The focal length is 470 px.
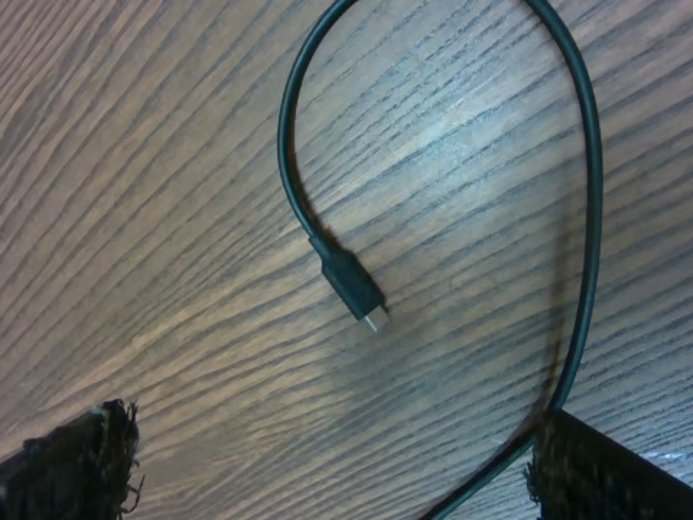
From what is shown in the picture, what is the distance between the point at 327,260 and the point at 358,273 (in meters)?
0.013

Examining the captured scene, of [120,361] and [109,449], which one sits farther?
[120,361]

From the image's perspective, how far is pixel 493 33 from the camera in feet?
0.470

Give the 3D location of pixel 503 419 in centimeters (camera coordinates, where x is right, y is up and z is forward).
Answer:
(5.5, -5.6, 16.6)

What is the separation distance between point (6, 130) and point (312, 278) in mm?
169

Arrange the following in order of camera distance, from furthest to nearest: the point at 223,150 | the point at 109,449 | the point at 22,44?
the point at 22,44 → the point at 223,150 → the point at 109,449

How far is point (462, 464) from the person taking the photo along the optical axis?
0.174 meters

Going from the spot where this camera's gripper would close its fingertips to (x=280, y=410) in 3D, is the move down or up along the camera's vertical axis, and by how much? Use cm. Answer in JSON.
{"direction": "down", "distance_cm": 2.9}

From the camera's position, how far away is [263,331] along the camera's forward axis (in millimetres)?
192

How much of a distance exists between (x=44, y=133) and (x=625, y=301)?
245mm

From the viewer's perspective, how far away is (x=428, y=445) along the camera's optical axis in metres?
0.177

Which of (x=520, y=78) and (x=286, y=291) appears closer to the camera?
(x=520, y=78)

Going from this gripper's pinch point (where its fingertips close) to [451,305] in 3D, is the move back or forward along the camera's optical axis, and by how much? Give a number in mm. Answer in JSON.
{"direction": "forward", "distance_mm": 69}

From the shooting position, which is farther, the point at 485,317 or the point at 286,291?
the point at 286,291

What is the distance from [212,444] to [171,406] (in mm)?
26

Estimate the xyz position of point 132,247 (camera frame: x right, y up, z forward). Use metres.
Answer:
(-0.095, 0.006, 0.207)

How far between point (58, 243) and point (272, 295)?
0.379 feet

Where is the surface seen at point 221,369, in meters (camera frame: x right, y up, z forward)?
(-0.054, -0.047, 0.203)

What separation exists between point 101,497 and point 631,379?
150 millimetres

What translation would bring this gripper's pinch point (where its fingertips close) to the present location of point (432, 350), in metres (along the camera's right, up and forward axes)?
(0.032, 0.002, 0.074)

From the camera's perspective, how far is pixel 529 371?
0.160 meters

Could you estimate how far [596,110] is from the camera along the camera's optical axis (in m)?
0.137

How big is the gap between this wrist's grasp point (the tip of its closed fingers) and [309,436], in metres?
0.108

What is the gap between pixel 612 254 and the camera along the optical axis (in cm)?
14.4

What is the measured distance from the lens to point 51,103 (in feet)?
0.678

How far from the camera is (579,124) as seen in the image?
0.461ft

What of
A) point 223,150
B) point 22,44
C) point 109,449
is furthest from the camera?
point 22,44
